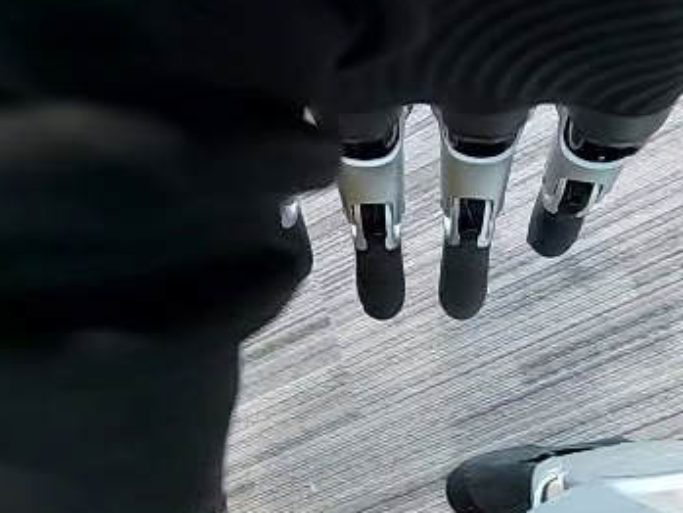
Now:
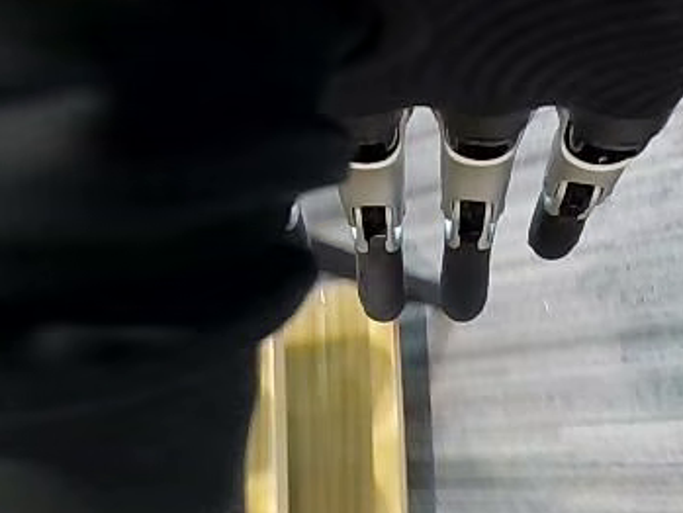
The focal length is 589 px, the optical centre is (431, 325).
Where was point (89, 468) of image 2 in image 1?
on the gripper
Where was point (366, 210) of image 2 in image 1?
on the gripper
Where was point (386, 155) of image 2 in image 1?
on the gripper
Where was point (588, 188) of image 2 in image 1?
on the gripper
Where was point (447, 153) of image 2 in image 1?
on the gripper
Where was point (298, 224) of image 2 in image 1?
on the gripper
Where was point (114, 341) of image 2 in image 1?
on the gripper
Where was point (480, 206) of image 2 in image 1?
on the gripper
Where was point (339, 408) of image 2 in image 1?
out of view
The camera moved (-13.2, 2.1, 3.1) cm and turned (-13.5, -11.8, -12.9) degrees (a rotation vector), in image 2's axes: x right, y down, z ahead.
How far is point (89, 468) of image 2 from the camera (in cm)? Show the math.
In image 1: it moves with the camera, so can't triangulate
Depth by eye ≈ 5.3 cm
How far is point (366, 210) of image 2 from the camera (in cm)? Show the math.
In image 1: it moves with the camera, so can't triangulate
Depth by eye ≈ 14.0 cm
